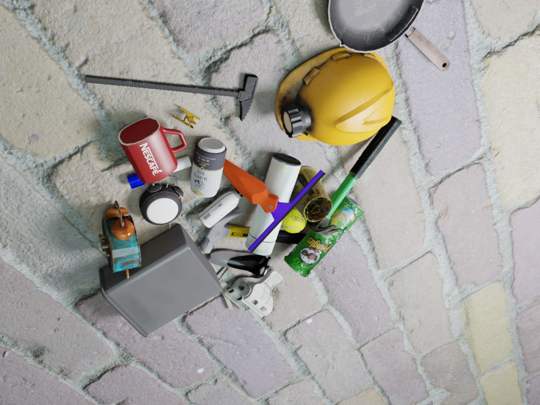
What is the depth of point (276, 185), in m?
1.128
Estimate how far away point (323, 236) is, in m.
1.228
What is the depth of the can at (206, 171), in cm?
107.7
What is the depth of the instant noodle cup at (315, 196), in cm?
117.0
